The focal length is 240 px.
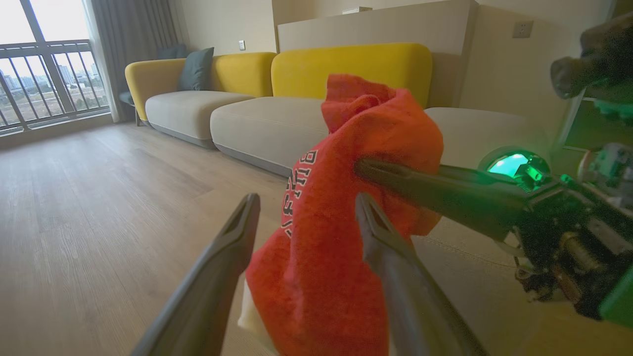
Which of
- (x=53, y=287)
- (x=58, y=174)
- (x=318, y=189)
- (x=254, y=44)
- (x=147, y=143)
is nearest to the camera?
(x=318, y=189)

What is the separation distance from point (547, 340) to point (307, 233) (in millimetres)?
794

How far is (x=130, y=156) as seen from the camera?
6.157 feet

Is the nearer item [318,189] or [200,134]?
[318,189]

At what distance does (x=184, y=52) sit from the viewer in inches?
116.83

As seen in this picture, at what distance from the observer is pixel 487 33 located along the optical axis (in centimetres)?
158.7

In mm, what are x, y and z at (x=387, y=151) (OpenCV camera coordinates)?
(45, -13, 149)

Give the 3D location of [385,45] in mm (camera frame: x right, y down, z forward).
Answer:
(406, -719, 1363)

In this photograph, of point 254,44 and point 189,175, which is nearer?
point 189,175

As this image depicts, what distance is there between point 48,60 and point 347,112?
401.9 centimetres

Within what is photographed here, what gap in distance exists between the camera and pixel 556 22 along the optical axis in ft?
4.445

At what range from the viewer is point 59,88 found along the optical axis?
8.850 ft

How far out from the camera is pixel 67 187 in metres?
1.473

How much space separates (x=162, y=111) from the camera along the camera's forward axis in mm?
2110

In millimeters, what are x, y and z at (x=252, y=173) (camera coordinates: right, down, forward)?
(-377, 10, 1491)

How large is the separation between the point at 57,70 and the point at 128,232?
3.020m

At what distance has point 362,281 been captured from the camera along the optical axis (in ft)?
0.485

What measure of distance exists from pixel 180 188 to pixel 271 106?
71.2 centimetres

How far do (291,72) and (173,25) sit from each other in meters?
2.541

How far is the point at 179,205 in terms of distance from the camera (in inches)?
48.00

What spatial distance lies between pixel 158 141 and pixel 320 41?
5.516 feet

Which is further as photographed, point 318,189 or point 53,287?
point 53,287

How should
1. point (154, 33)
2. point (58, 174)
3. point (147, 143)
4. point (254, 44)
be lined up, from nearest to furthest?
1. point (58, 174)
2. point (147, 143)
3. point (254, 44)
4. point (154, 33)
